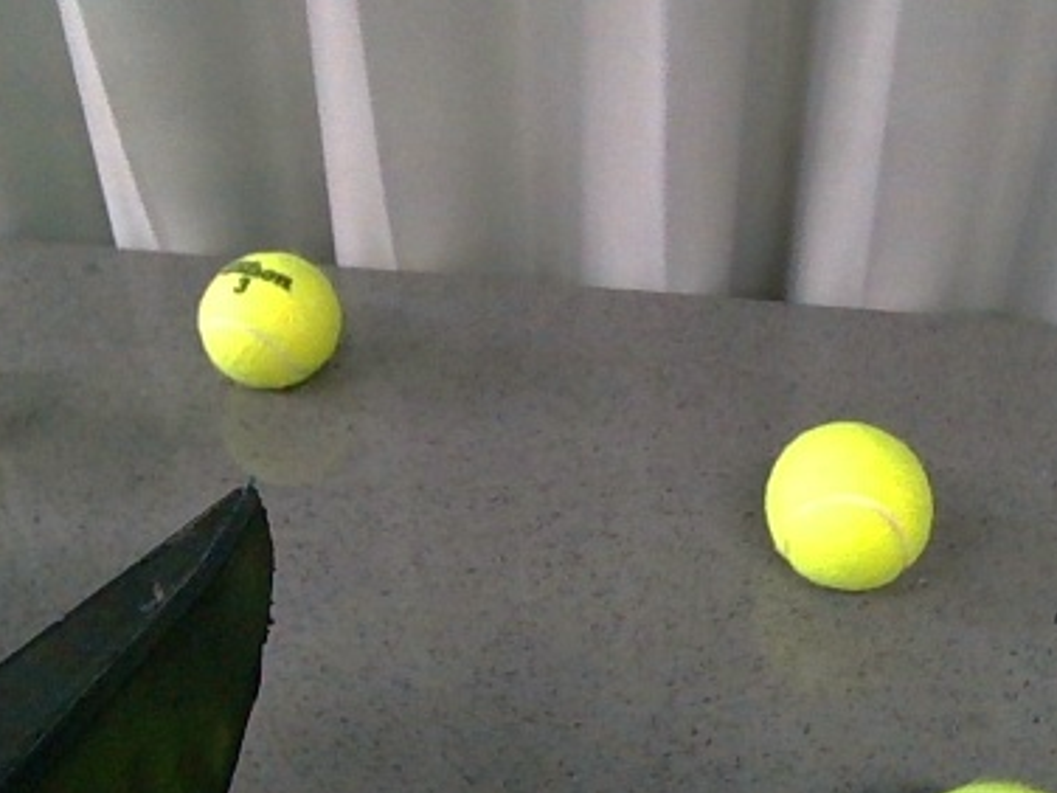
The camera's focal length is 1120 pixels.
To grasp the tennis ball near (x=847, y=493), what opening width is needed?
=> 6.7 cm.
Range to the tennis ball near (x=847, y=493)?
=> 44.5 cm.
